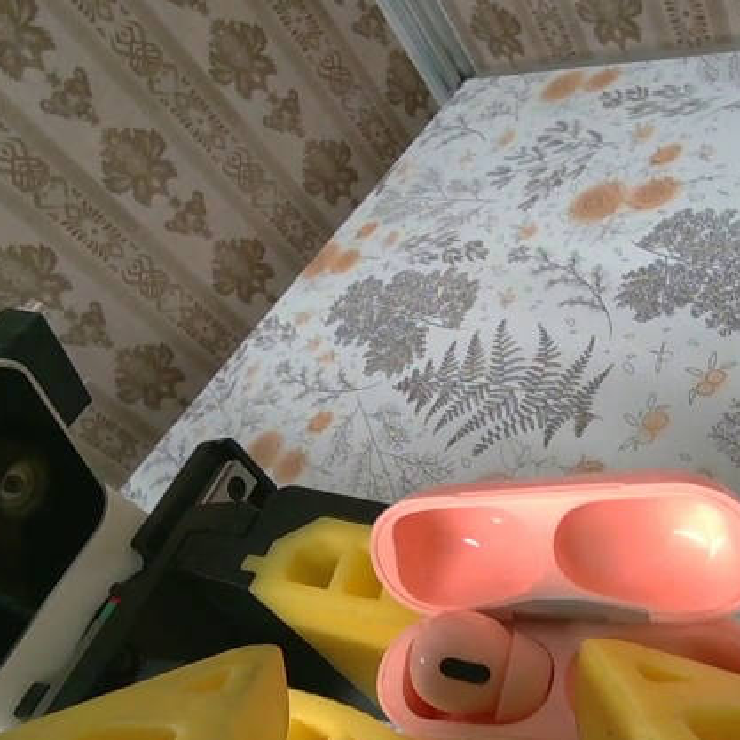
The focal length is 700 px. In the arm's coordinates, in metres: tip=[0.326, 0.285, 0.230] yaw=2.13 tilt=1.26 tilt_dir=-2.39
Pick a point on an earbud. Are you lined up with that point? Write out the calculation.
Earbud: pixel (476, 669)
Spot straight below the gripper: (467, 698)
Offset right in the image ≈ 0.002 m
Offset up in the image ≈ 0.003 m
Image right, in the arm's axes = (cos(yaw), sin(yaw)) = (cos(2.13), sin(2.13)) = (-0.531, 0.848)
Image up, in the arm's axes = (-sin(yaw), cos(yaw)) = (-0.848, -0.531)
Move = offset right * image right + offset up * image up = 0.002 * (-0.531, 0.848) + 0.003 * (-0.848, -0.531) = (-0.004, 0.000) m
Goal = tip + move = (0.326, 0.285) + (-0.004, 0.000) = (0.322, 0.285) m
Distance to move = sqrt((-0.004)^2 + 0.000^2) = 0.004 m
Lined up (within 0.02 m)? 0.004 < 0.02, so yes
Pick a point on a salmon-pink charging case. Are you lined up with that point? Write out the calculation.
Salmon-pink charging case: pixel (641, 558)
Spot straight below the gripper: (467, 698)
Offset right in the image ≈ 0.028 m
Offset up in the image ≈ 0.015 m
Image right, in the arm's axes = (cos(yaw), sin(yaw)) = (cos(2.13), sin(2.13)) = (-0.531, 0.848)
Image up, in the arm's axes = (-sin(yaw), cos(yaw)) = (-0.848, -0.531)
Move = offset right * image right + offset up * image up = 0.028 * (-0.531, 0.848) + 0.015 * (-0.848, -0.531) = (-0.028, 0.016) m
Goal = tip + move = (0.326, 0.285) + (-0.028, 0.016) = (0.298, 0.301) m
Distance to move = sqrt((-0.028)^2 + 0.016^2) = 0.032 m
Lined up (within 0.02 m)? 0.032 >= 0.02, so no
